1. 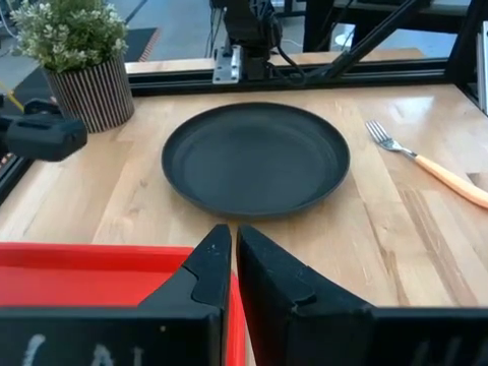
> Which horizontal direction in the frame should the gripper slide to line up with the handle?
right
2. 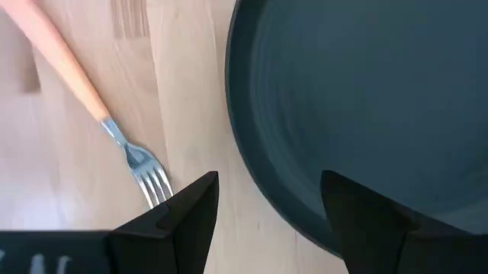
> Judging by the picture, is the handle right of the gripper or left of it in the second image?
left
